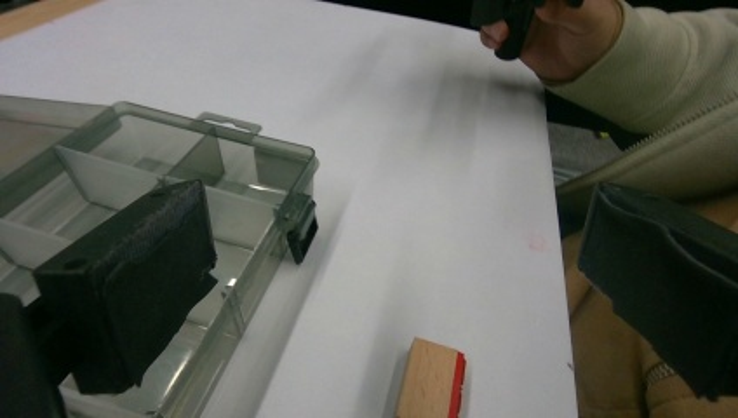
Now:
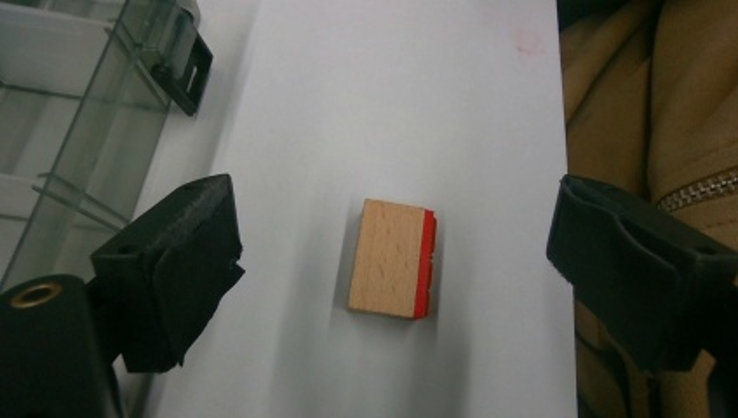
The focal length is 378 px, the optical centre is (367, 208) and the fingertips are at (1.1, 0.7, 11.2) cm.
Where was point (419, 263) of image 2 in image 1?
[451, 391]
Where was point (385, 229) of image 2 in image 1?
[427, 361]
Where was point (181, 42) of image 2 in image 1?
[308, 219]
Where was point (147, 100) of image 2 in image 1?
[276, 251]
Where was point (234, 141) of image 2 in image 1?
[323, 286]
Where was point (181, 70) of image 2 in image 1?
[303, 235]
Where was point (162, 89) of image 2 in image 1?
[288, 246]
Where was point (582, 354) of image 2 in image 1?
out of view
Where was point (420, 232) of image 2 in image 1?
[453, 367]
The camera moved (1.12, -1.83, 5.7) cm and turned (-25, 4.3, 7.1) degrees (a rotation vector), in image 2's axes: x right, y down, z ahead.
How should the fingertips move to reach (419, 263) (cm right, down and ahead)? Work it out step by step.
Same point in image 1: (451, 391)
Lens distortion: small
Without the rotation = (451, 391) rotated by (25, -4.3, -7.1) degrees = (425, 204)
Shift in y = 204 - 263 = -59 px
Pixels from centre = 204 - 208 = -4 px
Depth = (focal length * move down - pixels from centre * move ahead) / shift = (378 * (-1.83) - (-4) * 5.7) / (-59) = (-691.74 - (-22.8)) / (-59) = -668.94 / (-59) = 11.3 cm
Right of the camera = (x - centre x) * depth / focal length = (419 - 367) * 11.3 / 378 = 1.6 cm
Down from the camera = (y - centre y) * depth / focal length = (263 - 208) * 11.3 / 378 = 1.6 cm
From the fingertips = (right, down, depth) - fingertips = (1.6, 1.6, 11.3) - (1.1, 0.7, 11.2) = (0.5, 0.9, 0.1) cm
Between the fingers? yes
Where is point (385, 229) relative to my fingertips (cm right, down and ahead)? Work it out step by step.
Same point in image 1: (427, 361)
Lens distortion: small
Without the rotation = (427, 361) rotated by (25, -4.3, -7.1) degrees = (402, 182)
Shift in y = 182 - 229 = -47 px
Pixels from centre = 182 - 208 = -26 px
Depth = (focal length * move down - pixels from centre * move ahead) / shift = (378 * (-1.83) - (-26) * 5.7) / (-47) = (-691.74 - (-148.2)) / (-47) = -543.54 / (-47) = 11.6 cm
Right of the camera = (x - centre x) * depth / focal length = (385 - 367) * 11.6 / 378 = 0.6 cm
Down from the camera = (y - centre y) * depth / focal length = (229 - 208) * 11.6 / 378 = 0.6 cm
From the fingertips = (right, down, depth) - fingertips = (0.6, 0.6, 11.6) - (1.1, 0.7, 11.2) = (-0.5, -0.1, 0.4) cm
Between the fingers? yes
